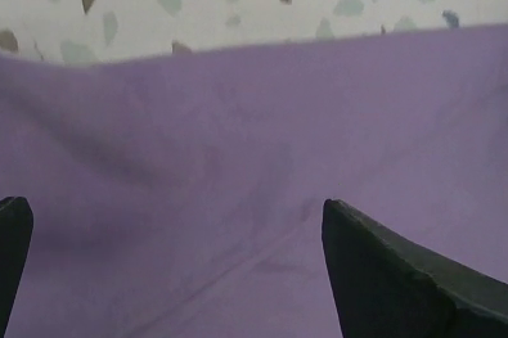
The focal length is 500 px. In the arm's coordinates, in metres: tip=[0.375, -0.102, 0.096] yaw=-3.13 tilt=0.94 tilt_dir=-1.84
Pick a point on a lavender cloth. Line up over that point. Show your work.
Lavender cloth: at (175, 177)
Spot straight below the gripper: (115, 190)
Offset right in the image ≈ 0.029 m
Offset up in the image ≈ 0.005 m
Image right, in the arm's axes = (cos(yaw), sin(yaw)) = (cos(-3.13), sin(-3.13)) = (-1.000, -0.012)
Image up, in the arm's axes = (-sin(yaw), cos(yaw)) = (0.012, -1.000)
Move = offset right · image right + offset up · image up = 0.029 · (-1.000, -0.012) + 0.005 · (0.012, -1.000) = (-0.029, -0.005) m
New position = tip + move = (0.375, -0.102) + (-0.029, -0.005) = (0.346, -0.107) m
Distance to move = √((-0.029)² + (-0.005)²) = 0.029 m
Lined up to begin with (within 0.02 m)? 0.029 ≥ 0.02, so no
